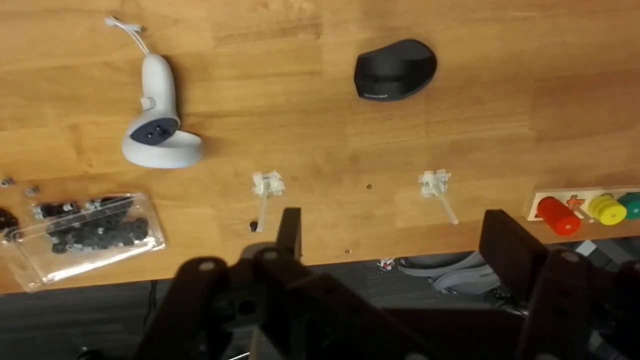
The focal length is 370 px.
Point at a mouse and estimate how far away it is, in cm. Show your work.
Position in the image: (396, 68)
Edge pixels: (355, 85), (436, 58)
Span in the image = √((436 − 355)² + (85 − 58)²) = 85 px
Physical span ≈ 10.2 cm
Distance = focal length × physical span ÷ span in the image = 370 × 10.2 ÷ 85 = 44.4 cm
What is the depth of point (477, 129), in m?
0.519
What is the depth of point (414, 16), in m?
0.445
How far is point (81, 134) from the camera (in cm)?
51.1
